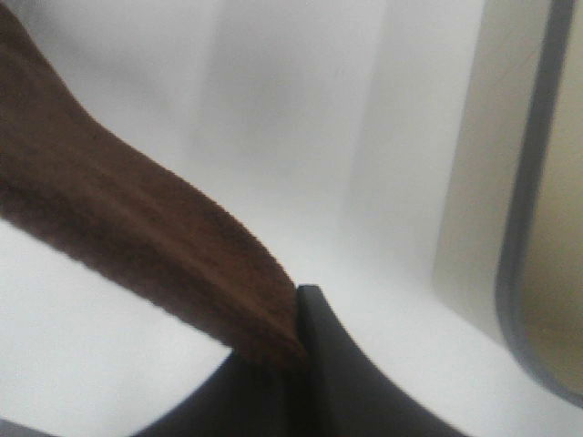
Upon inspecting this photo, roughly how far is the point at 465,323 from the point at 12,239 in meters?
0.420

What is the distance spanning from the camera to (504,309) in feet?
0.856

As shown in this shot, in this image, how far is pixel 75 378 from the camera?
0.409 meters

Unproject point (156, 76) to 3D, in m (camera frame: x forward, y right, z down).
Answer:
(0.430, -0.127, -0.118)

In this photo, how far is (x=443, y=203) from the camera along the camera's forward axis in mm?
414

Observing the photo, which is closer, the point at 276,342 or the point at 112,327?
the point at 276,342

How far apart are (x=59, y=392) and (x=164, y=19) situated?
0.355 m

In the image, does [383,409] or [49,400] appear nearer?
[383,409]

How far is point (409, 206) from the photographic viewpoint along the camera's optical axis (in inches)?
16.33

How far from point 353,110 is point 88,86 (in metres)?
0.251

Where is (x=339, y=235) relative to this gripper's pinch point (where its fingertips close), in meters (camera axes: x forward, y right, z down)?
(0.295, 0.043, -0.002)

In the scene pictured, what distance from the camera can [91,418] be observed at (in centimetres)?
41.4

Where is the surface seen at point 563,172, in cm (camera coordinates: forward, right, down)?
(39.6, 23.3, -2.6)

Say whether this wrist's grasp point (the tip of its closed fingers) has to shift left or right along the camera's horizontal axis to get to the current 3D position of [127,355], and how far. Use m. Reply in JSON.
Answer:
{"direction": "left", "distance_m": 0.147}

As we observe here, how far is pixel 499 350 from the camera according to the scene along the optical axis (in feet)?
1.315

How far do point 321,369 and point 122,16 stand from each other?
442mm

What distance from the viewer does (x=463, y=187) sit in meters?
0.402

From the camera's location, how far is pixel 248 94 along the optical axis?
42.6cm

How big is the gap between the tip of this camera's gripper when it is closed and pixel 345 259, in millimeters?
298

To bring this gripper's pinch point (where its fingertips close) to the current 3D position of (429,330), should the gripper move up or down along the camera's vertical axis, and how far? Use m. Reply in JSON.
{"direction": "down", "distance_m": 0.081}

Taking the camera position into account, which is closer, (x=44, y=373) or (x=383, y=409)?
(x=383, y=409)

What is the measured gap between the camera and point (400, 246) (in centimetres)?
41.3

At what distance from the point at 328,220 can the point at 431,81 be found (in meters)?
0.159

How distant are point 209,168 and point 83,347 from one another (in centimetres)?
19.5

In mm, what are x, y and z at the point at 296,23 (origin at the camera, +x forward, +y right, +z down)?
(428, 4, -168)
